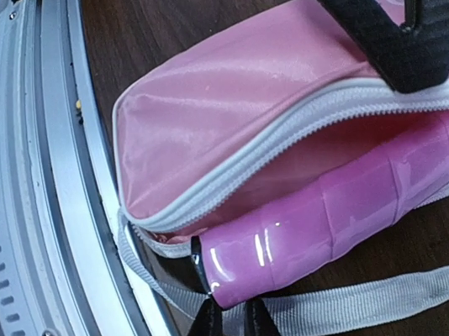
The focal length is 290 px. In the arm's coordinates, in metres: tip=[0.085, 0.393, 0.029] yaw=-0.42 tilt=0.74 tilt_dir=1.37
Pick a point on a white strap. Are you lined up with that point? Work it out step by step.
White strap: pixel (359, 298)
Going straight down, the gripper lands at: (233, 310)
Error right in the image ≈ 0.049 m
Error up in the image ≈ -0.001 m
Image right, in the arm's axes = (cos(yaw), sin(yaw)) = (cos(-0.42), sin(-0.42)) = (0.913, -0.408)
Image up, in the arm's axes = (-sin(yaw), cos(yaw)) = (0.408, 0.913)
Move = error right · image right + error up · image up = 0.049 · (0.913, -0.408) + (-0.001) · (0.408, 0.913) = (0.044, -0.021) m
New position = tip + move = (0.085, 0.393) + (0.044, -0.021) = (0.129, 0.372) m
Distance to move = √(0.044² + (-0.021)²) = 0.049 m
Lined up (within 0.02 m)? 0.049 ≥ 0.02, so no
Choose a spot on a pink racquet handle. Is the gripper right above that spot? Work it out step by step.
Pink racquet handle: pixel (334, 210)
Going straight down, the gripper lands at: (233, 310)
Error right in the image ≈ 0.035 m
Error up in the image ≈ 0.033 m
Image right, in the arm's axes = (cos(yaw), sin(yaw)) = (cos(-0.42), sin(-0.42)) = (0.913, -0.408)
Image up, in the arm's axes = (-sin(yaw), cos(yaw)) = (0.408, 0.913)
Move = error right · image right + error up · image up = 0.035 · (0.913, -0.408) + 0.033 · (0.408, 0.913) = (0.045, 0.016) m
New position = tip + move = (0.085, 0.393) + (0.045, 0.016) = (0.130, 0.409) m
Distance to move = √(0.045² + 0.016²) = 0.048 m
Lined up (within 0.02 m)? 0.048 ≥ 0.02, so no
